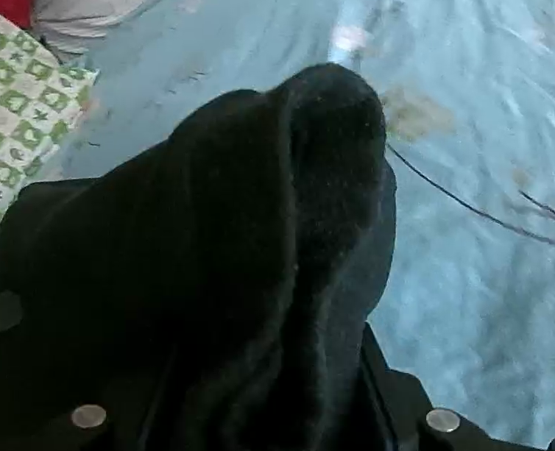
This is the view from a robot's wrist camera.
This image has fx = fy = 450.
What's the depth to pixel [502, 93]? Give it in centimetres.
approximately 21.5 cm
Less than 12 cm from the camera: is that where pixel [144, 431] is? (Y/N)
Y
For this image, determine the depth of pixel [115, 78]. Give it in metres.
approximately 0.578 m
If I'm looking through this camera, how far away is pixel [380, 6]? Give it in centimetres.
approximately 31.6 cm
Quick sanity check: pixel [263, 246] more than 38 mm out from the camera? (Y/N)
Y
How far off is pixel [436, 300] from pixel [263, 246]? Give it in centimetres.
approximately 12.0 cm
